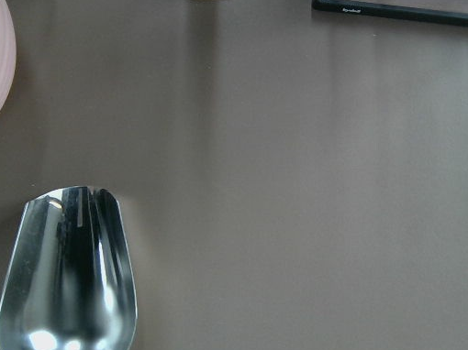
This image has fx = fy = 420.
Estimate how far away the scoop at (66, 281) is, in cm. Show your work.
Real size ≈ 8.9 cm
Edge pixels: (4, 281), (133, 281)
Size in pixels = 133 - 4 = 129 px
Depth = focal length * real size / size in pixels = 420 * 8.9 / 129 = 29.0 cm
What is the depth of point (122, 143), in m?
0.34
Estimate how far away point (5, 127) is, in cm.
33.8
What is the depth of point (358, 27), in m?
0.37
